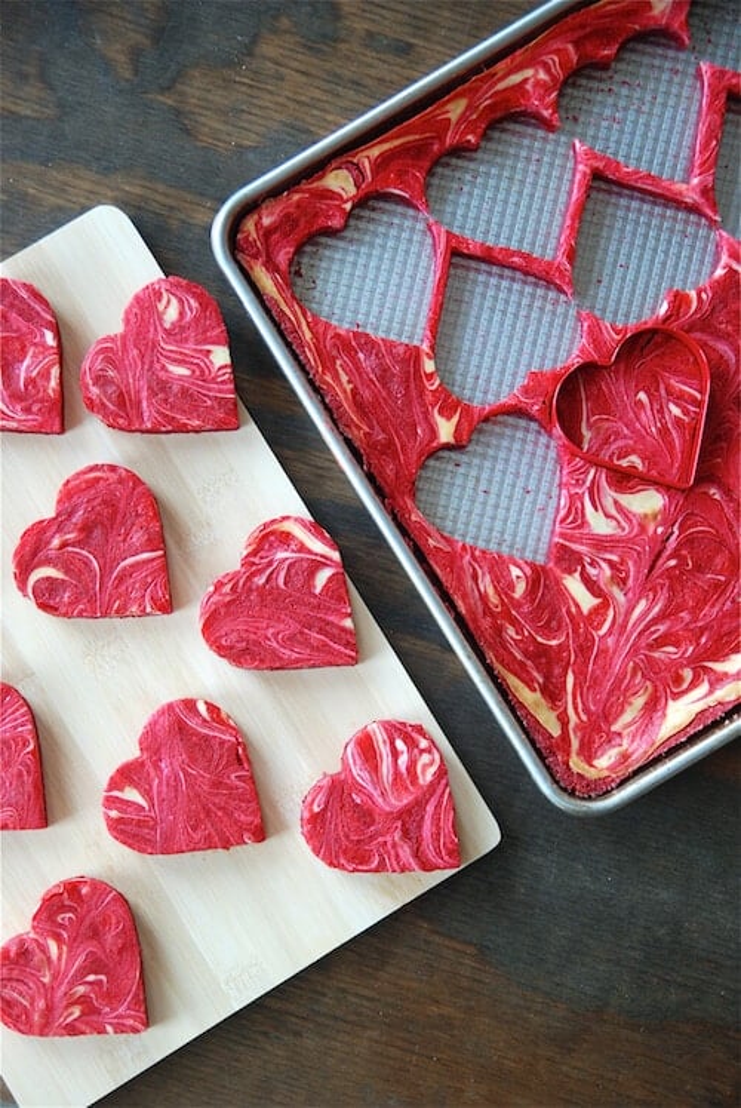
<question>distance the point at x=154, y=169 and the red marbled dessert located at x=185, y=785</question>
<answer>Looks like 25.2 cm.</answer>
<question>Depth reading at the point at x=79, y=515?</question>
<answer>About 70.1 cm from the camera.</answer>
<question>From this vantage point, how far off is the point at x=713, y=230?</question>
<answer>72.1 cm from the camera.</answer>
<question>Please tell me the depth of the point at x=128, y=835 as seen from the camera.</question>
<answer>Depth: 69.9 cm.</answer>
